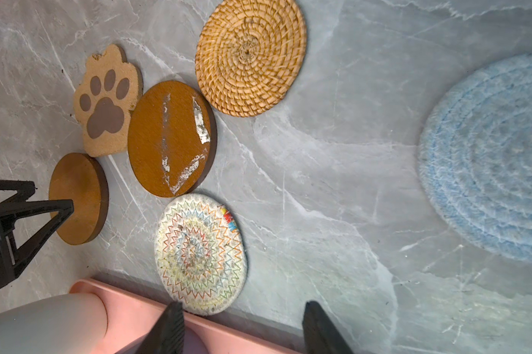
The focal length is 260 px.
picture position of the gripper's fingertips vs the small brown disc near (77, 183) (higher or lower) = Lower
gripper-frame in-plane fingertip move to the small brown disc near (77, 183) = Left 8 inches; down 3 inches
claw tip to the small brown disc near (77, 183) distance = 12 inches
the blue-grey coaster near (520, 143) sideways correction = Right 6 inches
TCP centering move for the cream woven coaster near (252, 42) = Right 0 inches; up 3 inches
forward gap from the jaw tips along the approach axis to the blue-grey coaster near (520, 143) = 3 inches
